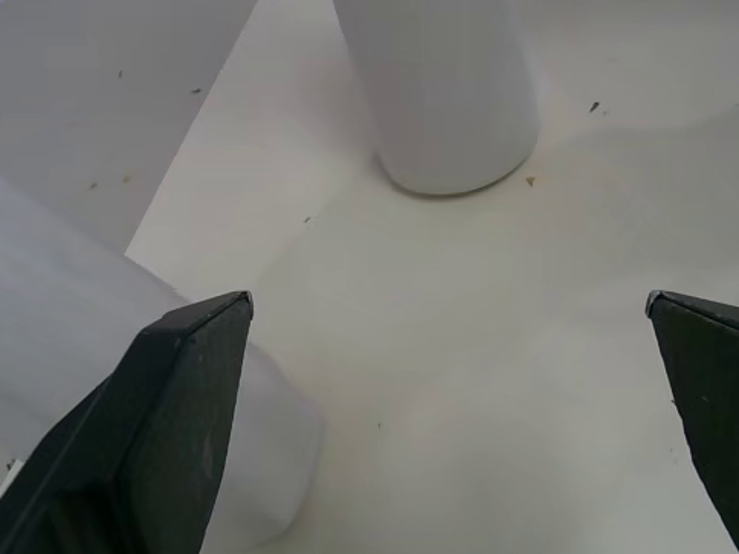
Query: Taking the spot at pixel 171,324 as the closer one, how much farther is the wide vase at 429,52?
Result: Around 14.4 cm
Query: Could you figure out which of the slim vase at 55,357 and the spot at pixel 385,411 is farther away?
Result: The spot at pixel 385,411
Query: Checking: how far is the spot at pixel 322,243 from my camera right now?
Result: Around 29.6 cm
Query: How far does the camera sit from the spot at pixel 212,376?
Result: Around 8.7 cm
